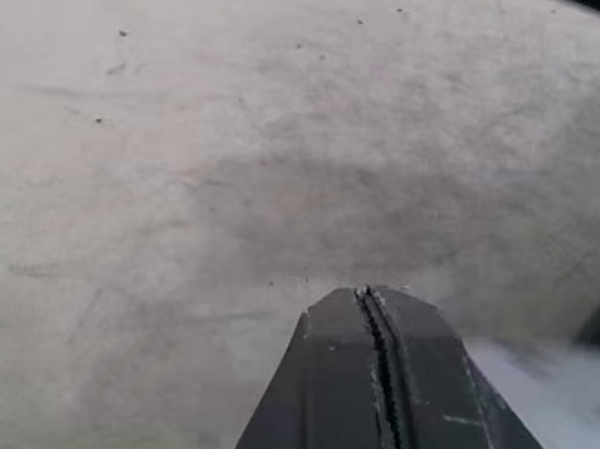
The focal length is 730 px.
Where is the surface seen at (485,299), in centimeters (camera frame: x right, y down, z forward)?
(4.0, 1.6, 15.3)

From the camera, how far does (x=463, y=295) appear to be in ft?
0.504

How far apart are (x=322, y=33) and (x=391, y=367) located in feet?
0.546

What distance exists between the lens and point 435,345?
7.7 centimetres

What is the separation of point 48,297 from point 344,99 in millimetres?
99

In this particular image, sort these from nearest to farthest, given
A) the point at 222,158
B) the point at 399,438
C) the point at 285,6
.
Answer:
1. the point at 399,438
2. the point at 222,158
3. the point at 285,6

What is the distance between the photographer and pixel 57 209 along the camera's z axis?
156 millimetres

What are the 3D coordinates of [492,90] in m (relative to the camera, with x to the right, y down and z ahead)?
(0.056, -0.039, 0.211)

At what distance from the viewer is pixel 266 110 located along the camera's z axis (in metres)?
0.191

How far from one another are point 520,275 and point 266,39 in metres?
0.105

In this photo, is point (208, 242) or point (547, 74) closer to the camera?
point (208, 242)

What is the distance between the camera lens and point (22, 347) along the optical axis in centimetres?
13.0

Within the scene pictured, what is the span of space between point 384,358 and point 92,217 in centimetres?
9.8

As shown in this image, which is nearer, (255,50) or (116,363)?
(116,363)

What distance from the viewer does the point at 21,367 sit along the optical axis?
0.418 feet

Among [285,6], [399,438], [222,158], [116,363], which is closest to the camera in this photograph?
[399,438]

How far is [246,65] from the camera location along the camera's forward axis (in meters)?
0.205

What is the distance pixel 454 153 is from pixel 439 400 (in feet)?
0.421

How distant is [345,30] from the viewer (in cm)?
22.5

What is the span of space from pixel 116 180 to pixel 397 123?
7.7 cm

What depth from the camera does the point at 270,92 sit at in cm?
19.7

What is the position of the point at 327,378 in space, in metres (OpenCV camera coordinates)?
(0.003, 0.015, 0.070)
